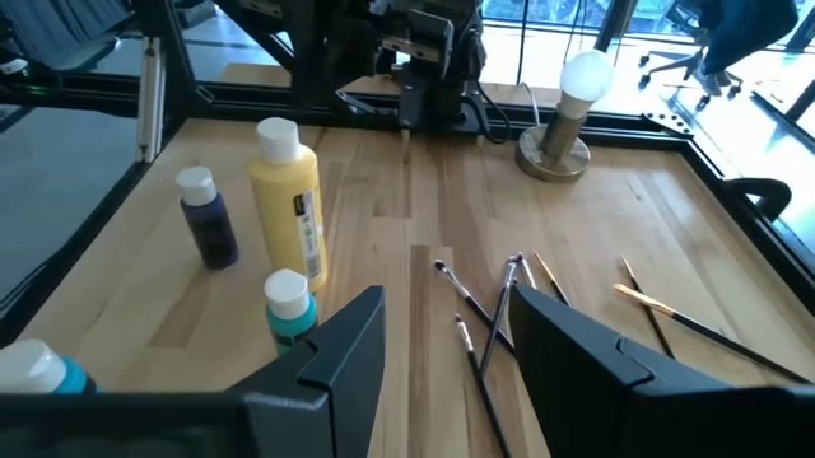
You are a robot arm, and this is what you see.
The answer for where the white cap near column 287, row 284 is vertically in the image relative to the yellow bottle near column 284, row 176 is down.
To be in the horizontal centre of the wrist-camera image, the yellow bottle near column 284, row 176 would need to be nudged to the right.
